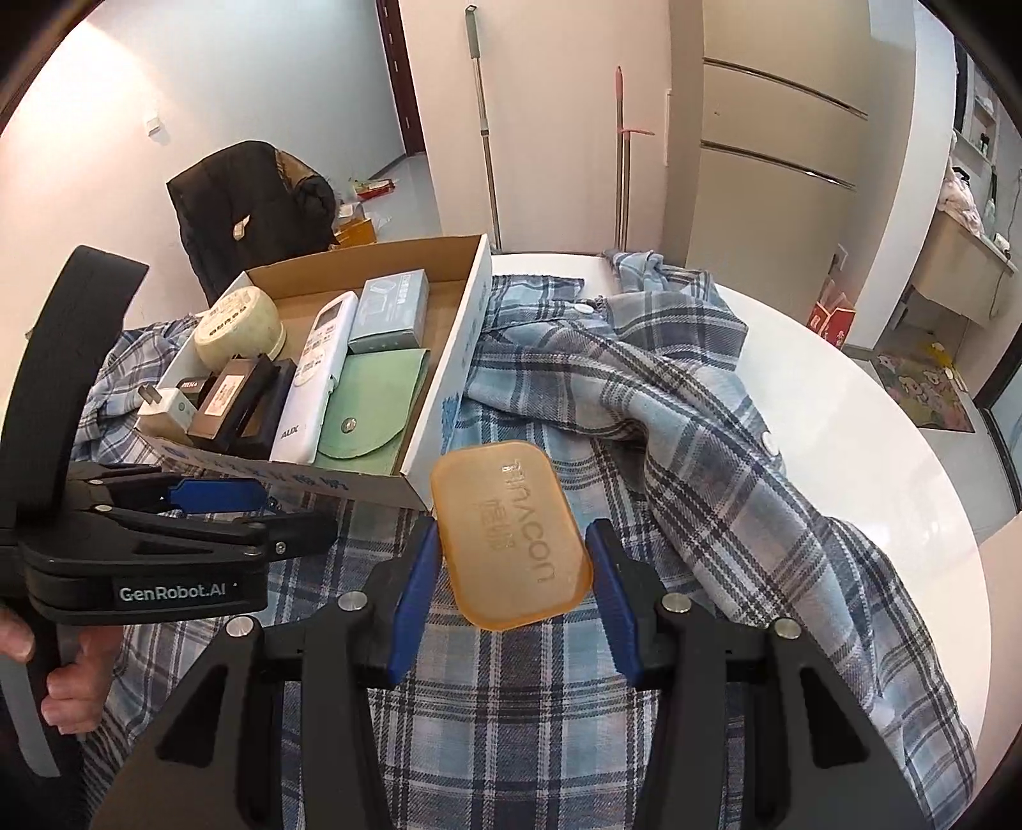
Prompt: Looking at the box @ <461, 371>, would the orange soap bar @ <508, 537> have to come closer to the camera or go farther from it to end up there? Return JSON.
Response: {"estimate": "farther"}

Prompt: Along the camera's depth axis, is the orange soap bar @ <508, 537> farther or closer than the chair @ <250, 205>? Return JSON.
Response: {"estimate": "closer"}

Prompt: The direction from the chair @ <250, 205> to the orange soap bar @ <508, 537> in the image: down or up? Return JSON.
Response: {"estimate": "down"}

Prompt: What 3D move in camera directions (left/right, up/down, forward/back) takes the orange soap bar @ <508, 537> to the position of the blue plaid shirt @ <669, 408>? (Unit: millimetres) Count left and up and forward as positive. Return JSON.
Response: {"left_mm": -64, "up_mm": 39, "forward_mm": 34}

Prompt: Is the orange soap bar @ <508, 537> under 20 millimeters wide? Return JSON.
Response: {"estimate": false}

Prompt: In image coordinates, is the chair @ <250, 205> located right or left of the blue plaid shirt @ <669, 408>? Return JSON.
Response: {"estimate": "left"}

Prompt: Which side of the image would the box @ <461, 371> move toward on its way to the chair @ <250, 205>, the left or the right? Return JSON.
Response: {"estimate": "left"}

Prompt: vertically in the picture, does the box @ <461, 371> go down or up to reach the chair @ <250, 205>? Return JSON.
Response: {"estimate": "up"}

